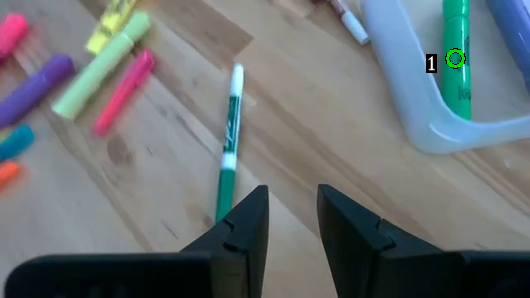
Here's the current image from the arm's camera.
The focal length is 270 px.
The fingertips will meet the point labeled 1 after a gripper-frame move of 12 cm to the right, 5 cm up and 10 cm forward.
